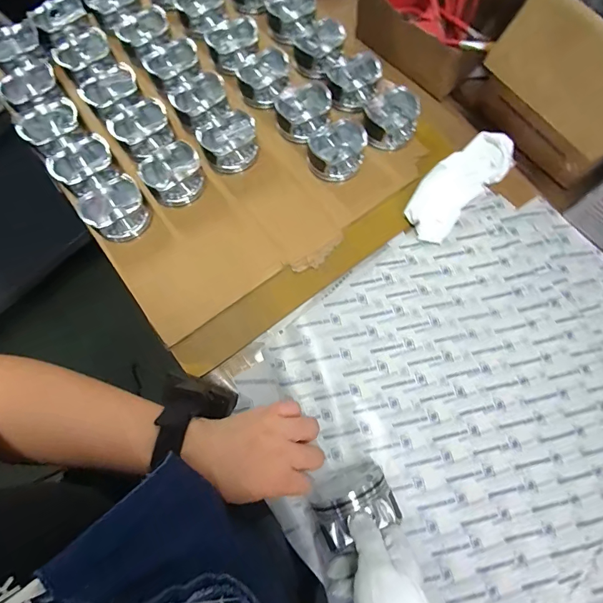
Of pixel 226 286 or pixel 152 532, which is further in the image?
pixel 226 286

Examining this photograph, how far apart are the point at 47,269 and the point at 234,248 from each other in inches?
32.54

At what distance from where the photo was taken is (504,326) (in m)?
0.489

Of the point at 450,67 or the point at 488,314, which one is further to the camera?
the point at 450,67

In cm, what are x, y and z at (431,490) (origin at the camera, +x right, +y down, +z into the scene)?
(14.9, 21.7, 42.7)

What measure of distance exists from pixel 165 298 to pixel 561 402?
1.717 feet

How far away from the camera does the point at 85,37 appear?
0.591 metres

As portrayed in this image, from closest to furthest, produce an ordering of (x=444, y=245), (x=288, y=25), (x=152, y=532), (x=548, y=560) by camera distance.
1. (x=152, y=532)
2. (x=548, y=560)
3. (x=444, y=245)
4. (x=288, y=25)

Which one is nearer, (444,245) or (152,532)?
(152,532)

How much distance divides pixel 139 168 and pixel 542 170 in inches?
23.40

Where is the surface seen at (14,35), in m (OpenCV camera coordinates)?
(-0.453, -0.419, 0.587)

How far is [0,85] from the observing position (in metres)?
0.551

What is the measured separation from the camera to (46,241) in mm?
1000

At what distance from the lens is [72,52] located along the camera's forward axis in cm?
58.4

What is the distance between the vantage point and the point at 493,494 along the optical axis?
42.8 cm

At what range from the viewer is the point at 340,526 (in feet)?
1.196

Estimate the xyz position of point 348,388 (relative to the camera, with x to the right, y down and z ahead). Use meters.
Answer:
(0.058, 0.107, 0.456)

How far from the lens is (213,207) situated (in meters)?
0.533

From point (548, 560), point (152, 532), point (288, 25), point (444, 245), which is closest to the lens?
point (152, 532)

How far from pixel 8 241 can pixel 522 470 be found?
1.173 meters

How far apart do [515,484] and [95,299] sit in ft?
3.973

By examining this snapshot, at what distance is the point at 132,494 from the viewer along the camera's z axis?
0.700ft

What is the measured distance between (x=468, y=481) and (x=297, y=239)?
1.206 feet
